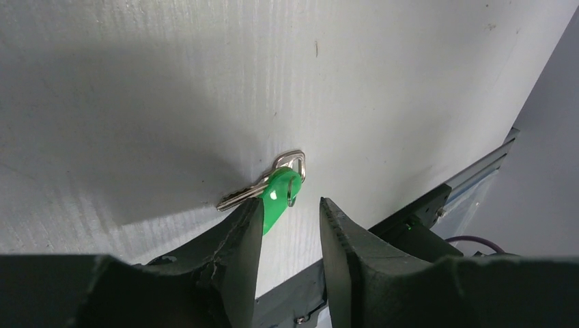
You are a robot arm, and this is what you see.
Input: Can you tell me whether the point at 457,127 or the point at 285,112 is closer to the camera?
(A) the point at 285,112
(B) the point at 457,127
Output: (A) the point at 285,112
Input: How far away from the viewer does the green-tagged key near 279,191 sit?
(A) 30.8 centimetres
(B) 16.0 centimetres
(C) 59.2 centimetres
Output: (B) 16.0 centimetres
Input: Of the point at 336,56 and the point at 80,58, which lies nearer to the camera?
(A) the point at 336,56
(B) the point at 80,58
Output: (B) the point at 80,58
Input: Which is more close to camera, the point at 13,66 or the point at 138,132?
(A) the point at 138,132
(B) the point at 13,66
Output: (B) the point at 13,66
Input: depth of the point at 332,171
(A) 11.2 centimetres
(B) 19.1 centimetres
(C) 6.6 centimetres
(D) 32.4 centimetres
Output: (B) 19.1 centimetres
